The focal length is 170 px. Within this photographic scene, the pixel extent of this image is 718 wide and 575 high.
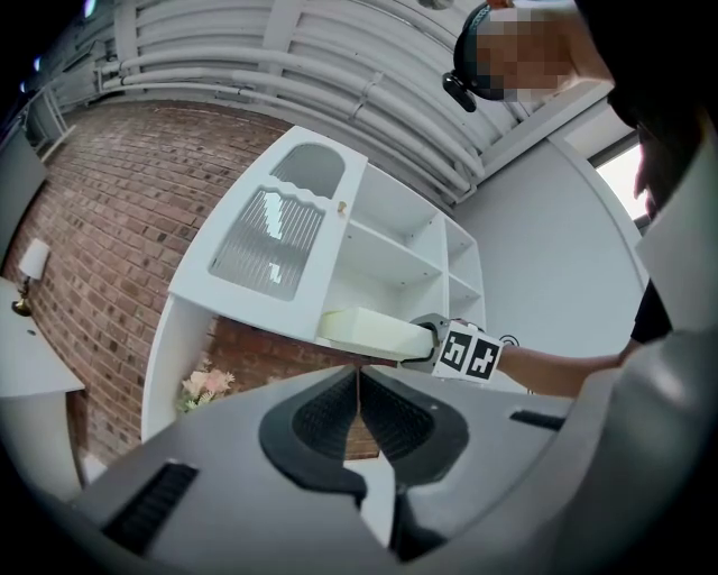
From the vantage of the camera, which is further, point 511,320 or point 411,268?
point 511,320

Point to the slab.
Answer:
(365, 331)

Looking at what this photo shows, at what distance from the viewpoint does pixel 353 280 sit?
0.680 metres

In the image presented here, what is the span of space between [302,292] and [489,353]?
13.32 inches

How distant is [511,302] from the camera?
32.53 inches

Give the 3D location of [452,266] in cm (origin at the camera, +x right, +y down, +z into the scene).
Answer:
(53.9, -10.9, 89.5)

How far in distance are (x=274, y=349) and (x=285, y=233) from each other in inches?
16.60

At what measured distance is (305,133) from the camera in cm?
46.0

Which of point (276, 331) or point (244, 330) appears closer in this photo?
point (276, 331)

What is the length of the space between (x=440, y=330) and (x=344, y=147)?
0.663m

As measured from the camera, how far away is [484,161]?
1.089 m

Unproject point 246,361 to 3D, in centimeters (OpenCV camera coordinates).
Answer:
(-39.0, 26.2, 49.5)

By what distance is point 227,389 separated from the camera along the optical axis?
0.343 m

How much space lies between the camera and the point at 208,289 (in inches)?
9.95

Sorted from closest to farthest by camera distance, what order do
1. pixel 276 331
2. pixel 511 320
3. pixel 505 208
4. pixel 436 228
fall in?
1. pixel 276 331
2. pixel 436 228
3. pixel 511 320
4. pixel 505 208

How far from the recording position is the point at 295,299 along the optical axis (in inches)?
12.54

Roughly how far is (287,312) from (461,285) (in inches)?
25.43

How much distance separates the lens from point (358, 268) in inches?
26.70
